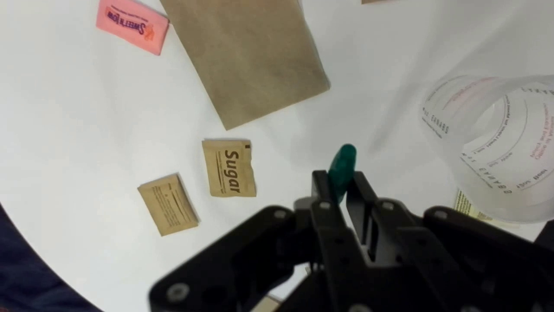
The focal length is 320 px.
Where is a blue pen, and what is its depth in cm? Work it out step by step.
Pixel: (345, 157)
Opposite edges: (329, 167), (353, 178)
Span in the image = sqrt((353 - 329)^2 + (178 - 167)^2) = 26 px
True span: about 1.3 cm
Distance = focal length * true span / span in the image = 320 * 1.3 / 26 = 16.0 cm
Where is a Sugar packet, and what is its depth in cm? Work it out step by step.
Pixel: (229, 167)
Opposite edges: (207, 170), (251, 165)
Span in the image = sqrt((251 - 207)^2 + (170 - 165)^2) = 44 px
True span: about 4.5 cm
Distance = focal length * true span / span in the image = 320 * 4.5 / 44 = 32.7 cm
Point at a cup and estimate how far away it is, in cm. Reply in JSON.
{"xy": [452, 143], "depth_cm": 21.0}
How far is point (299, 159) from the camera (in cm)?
31.5
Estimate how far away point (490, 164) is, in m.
0.250
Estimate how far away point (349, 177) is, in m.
0.160
